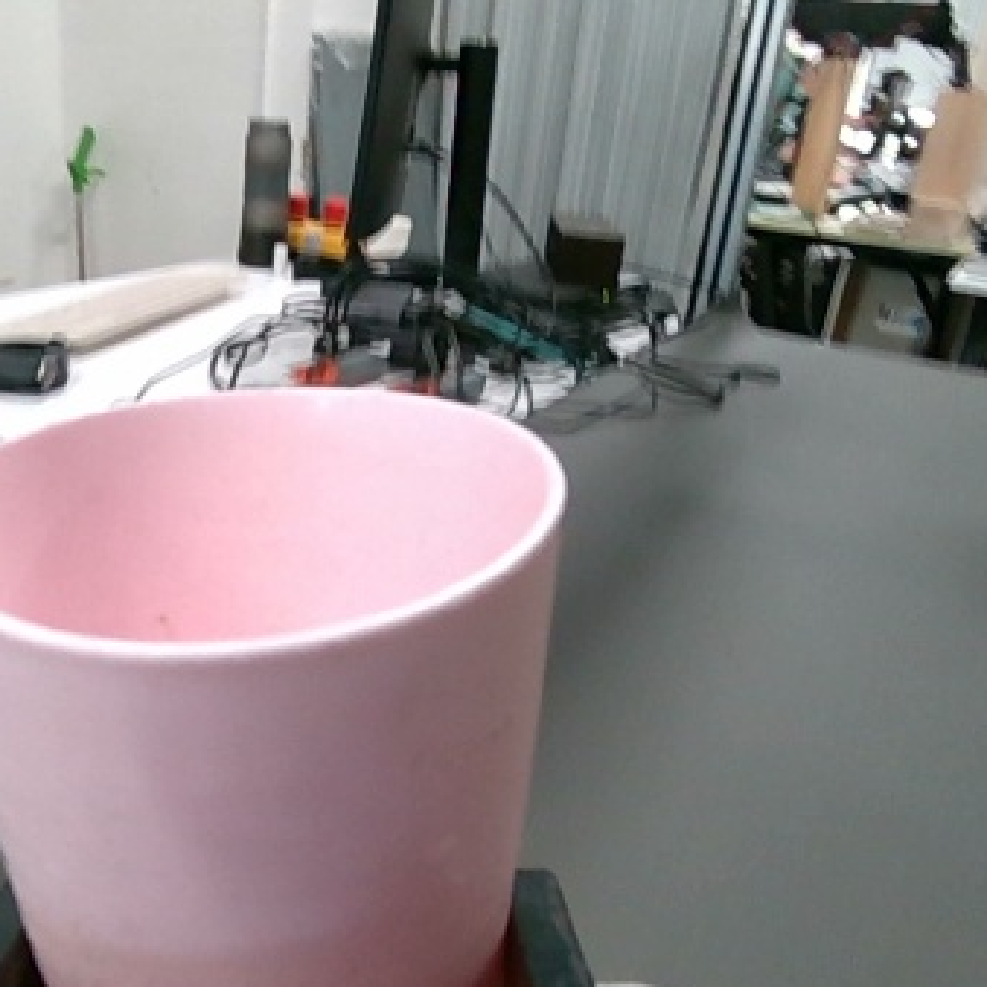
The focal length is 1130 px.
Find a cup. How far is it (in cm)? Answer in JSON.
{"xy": [266, 825], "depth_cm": 9.5}
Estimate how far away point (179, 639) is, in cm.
14.9
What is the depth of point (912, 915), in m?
0.447
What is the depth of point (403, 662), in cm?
9.2
